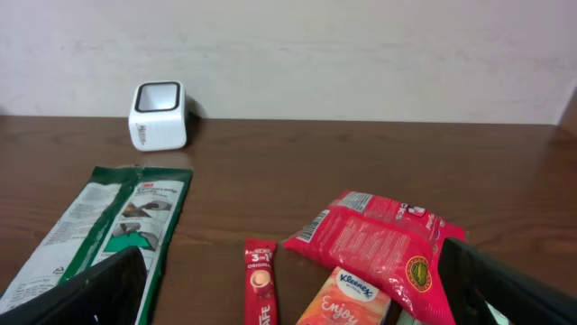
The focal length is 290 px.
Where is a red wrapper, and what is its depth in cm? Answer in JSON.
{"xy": [259, 249], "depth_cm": 29.9}
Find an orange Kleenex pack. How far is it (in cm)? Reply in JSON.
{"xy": [349, 302], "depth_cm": 23.1}
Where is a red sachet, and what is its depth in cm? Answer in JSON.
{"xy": [375, 236], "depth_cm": 27.5}
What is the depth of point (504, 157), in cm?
48.5
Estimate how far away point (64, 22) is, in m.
0.527
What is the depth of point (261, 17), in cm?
51.2
